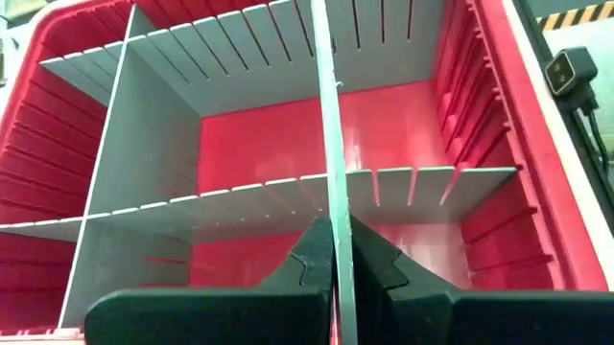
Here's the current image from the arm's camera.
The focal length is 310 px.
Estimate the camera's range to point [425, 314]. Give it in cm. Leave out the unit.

4.4

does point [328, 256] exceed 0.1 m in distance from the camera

No

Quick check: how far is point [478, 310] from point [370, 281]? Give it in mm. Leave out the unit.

33

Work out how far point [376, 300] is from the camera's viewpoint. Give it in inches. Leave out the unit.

2.5

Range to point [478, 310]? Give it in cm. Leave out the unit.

3.5

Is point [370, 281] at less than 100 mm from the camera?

Yes

